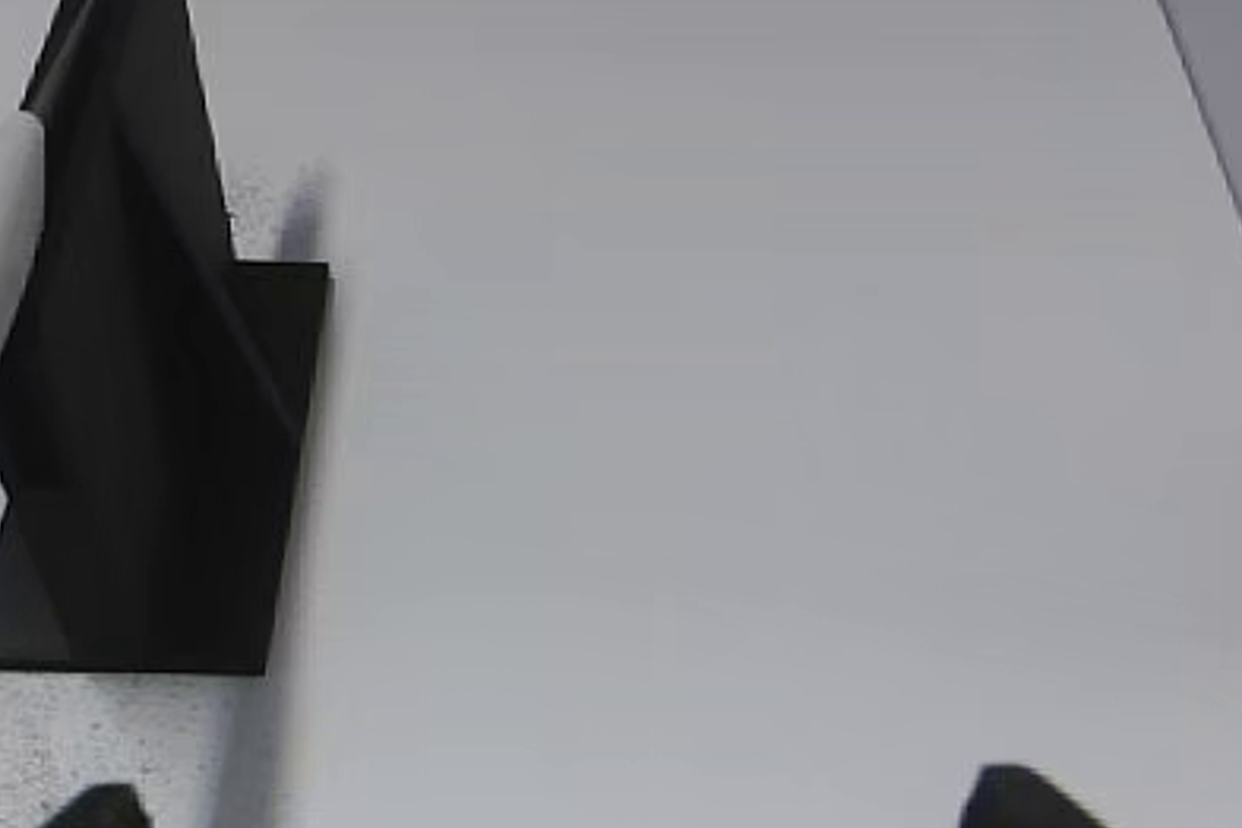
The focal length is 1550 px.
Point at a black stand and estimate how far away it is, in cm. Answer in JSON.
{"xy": [143, 421], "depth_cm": 38.7}
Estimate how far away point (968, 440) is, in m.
0.467
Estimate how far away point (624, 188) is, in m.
0.533
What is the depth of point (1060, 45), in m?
0.591
